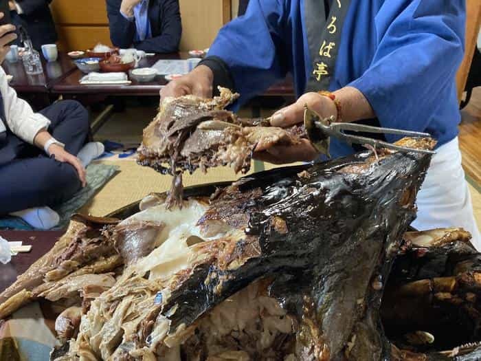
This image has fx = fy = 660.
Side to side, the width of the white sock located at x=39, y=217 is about 0.08 m.
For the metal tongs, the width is 0.04 m.
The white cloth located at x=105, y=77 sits 2.78 m from the camera.
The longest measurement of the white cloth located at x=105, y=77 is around 0.19 m.
